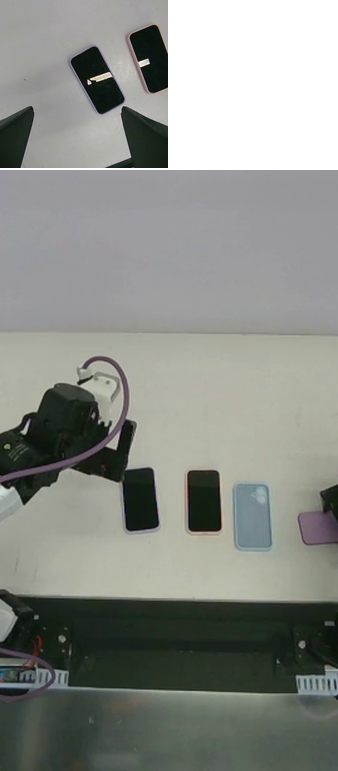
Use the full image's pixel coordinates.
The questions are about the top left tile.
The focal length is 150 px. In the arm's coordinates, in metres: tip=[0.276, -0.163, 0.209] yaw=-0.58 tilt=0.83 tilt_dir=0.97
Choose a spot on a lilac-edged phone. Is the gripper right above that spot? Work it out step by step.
Lilac-edged phone: pixel (97, 80)
Spot straight below the gripper: (76, 95)
Offset right in the image ≈ 0.048 m
Offset up in the image ≈ 0.036 m
Image right, in the arm's axes = (cos(yaw), sin(yaw)) = (cos(-0.58), sin(-0.58)) = (0.836, -0.548)
Image up, in the arm's axes = (-sin(yaw), cos(yaw)) = (0.548, 0.836)
Move = offset right * image right + offset up * image up = 0.048 * (0.836, -0.548) + 0.036 * (0.548, 0.836) = (0.060, 0.004) m
New position = tip + move = (0.276, -0.163) + (0.060, 0.004) = (0.336, -0.159) m
Distance to move = sqrt(0.060^2 + 0.004^2) = 0.060 m
Lined up (within 0.02 m)? 0.060 >= 0.02, so no
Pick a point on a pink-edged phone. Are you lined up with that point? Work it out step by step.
Pink-edged phone: pixel (152, 58)
Spot straight below the gripper: (76, 95)
Offset right in the image ≈ 0.171 m
Offset up in the image ≈ 0.086 m
Image right, in the arm's axes = (cos(yaw), sin(yaw)) = (cos(-0.58), sin(-0.58)) = (0.836, -0.548)
Image up, in the arm's axes = (-sin(yaw), cos(yaw)) = (0.548, 0.836)
Move = offset right * image right + offset up * image up = 0.171 * (0.836, -0.548) + 0.086 * (0.548, 0.836) = (0.190, -0.022) m
New position = tip + move = (0.276, -0.163) + (0.190, -0.022) = (0.466, -0.185) m
Distance to move = sqrt(0.190^2 + (-0.022)^2) = 0.191 m
Lined up (within 0.02 m)? 0.191 >= 0.02, so no
